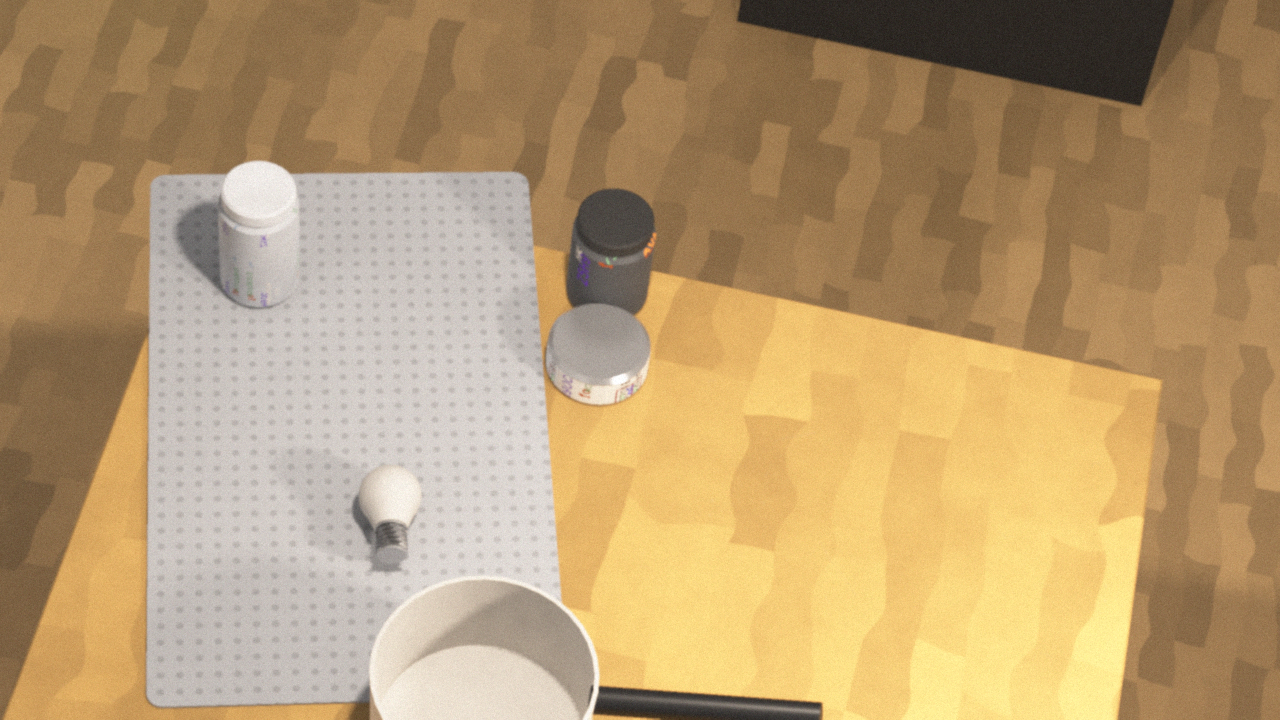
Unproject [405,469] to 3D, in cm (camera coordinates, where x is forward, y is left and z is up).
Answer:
(260.5, 18.6, -8.7)

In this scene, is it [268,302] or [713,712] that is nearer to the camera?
[713,712]

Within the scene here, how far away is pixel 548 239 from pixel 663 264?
130 millimetres

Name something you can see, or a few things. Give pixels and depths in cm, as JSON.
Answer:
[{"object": "bulb", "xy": [390, 509], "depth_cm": 258.2}, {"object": "jar", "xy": [258, 234], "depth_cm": 265.5}]

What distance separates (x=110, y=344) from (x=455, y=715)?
1.10 metres

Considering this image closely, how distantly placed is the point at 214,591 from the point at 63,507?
0.83m

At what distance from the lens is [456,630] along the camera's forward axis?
2.54 m

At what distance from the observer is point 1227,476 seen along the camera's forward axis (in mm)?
3513

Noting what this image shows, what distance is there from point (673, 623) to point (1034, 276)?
117.7cm

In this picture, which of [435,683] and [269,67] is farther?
[269,67]

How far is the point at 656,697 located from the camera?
2.43m

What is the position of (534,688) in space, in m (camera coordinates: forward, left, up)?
(2.539, 0.081, -0.253)

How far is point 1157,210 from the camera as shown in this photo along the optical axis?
146.69 inches

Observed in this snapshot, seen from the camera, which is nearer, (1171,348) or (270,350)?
(270,350)

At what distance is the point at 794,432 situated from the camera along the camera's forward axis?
271.3 cm

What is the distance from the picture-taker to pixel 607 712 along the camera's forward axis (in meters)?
2.44

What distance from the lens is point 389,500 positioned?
2.58 metres

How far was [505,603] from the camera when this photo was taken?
98.80 inches
